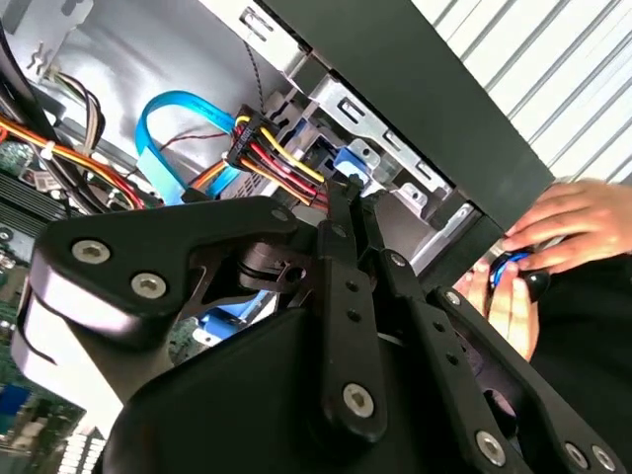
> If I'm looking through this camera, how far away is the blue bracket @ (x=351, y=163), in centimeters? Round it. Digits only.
17
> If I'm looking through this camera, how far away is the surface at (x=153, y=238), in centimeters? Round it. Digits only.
8
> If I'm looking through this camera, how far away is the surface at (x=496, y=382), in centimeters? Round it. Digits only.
10
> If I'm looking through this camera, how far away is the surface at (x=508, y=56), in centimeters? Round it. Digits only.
34
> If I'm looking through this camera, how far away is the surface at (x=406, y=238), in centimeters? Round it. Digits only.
24
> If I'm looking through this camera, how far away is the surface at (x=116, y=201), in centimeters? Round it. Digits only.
30
